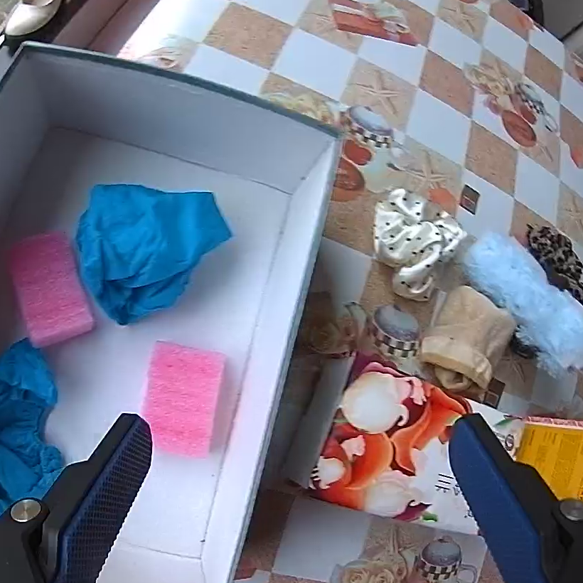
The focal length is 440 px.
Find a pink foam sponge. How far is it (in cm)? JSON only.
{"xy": [181, 397], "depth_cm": 26.1}
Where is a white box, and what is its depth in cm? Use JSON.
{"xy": [70, 121], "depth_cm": 27.2}
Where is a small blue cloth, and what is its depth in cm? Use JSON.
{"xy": [141, 240], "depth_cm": 23.8}
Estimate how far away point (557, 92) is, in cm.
45.0
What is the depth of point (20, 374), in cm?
22.6
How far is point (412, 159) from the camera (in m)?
0.365
